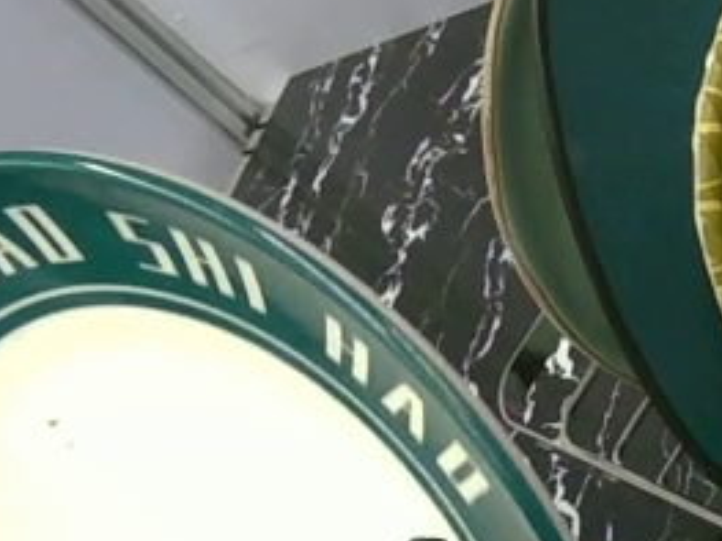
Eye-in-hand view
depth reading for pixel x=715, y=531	40.6 centimetres
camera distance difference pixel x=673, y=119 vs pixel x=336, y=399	15.0 centimetres
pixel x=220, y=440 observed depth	19.5 centimetres
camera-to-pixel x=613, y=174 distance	31.9 centimetres
